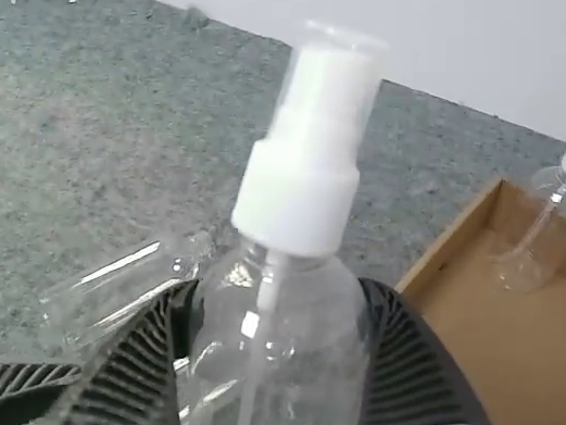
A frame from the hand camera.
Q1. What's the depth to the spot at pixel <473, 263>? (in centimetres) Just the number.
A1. 43.7

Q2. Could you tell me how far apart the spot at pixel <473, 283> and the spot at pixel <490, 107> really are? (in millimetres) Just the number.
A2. 249

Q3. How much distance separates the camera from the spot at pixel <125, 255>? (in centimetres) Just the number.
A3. 42.7

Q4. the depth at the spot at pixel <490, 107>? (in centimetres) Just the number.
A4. 57.0

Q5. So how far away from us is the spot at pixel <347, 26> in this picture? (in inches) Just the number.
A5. 23.4

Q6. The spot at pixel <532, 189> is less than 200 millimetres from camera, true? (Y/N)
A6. N

